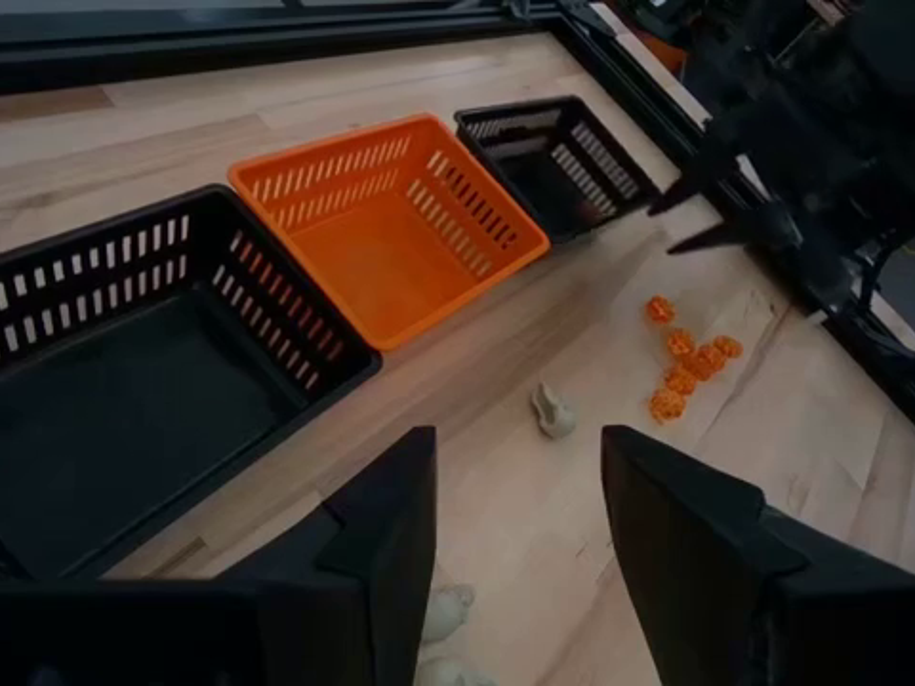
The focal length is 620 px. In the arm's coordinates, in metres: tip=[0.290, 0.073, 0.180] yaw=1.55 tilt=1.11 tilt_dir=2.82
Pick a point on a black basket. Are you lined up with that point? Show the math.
Black basket: pixel (94, 368)
Going straight down, the gripper lands at: (251, 660)
Gap right in the image ≈ -0.091 m
Gap up in the image ≈ 0.103 m
Image right, in the arm's axes = (cos(yaw), sin(yaw)) = (cos(1.55), sin(1.55)) = (0.021, 1.000)
Image up, in the arm's axes = (-sin(yaw), cos(yaw)) = (-1.000, 0.021)
Move = gap right * image right + gap up * image up = -0.091 * (0.021, 1.000) + 0.103 * (-1.000, 0.021) = (-0.105, -0.089) m
New position = tip + move = (0.290, 0.073) + (-0.105, -0.089) = (0.185, -0.016) m
Length of the move = sqrt((-0.105)^2 + (-0.089)^2) = 0.138 m
Lined up (within 0.02 m)? 0.138 >= 0.02, so no
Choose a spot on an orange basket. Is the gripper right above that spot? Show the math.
Orange basket: pixel (395, 220)
Going straight down, the gripper lands at: (251, 660)
Gap right in the image ≈ 0.031 m
Gap up in the image ≈ 0.261 m
Image right, in the arm's axes = (cos(yaw), sin(yaw)) = (cos(1.55), sin(1.55)) = (0.021, 1.000)
Image up, in the arm's axes = (-sin(yaw), cos(yaw)) = (-1.000, 0.021)
Move = gap right * image right + gap up * image up = 0.031 * (0.021, 1.000) + 0.261 * (-1.000, 0.021) = (-0.260, 0.036) m
New position = tip + move = (0.290, 0.073) + (-0.260, 0.036) = (0.030, 0.109) m
Length of the move = sqrt((-0.260)^2 + 0.036^2) = 0.262 m
Lined up (within 0.02 m)? 0.262 >= 0.02, so no
